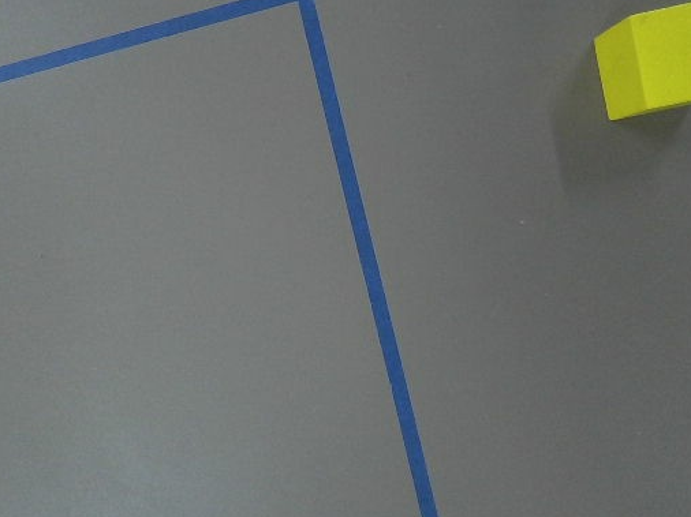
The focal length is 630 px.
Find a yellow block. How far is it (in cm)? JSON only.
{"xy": [652, 56], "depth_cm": 33.3}
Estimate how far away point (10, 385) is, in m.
0.430
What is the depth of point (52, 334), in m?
0.426
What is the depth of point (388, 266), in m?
0.402
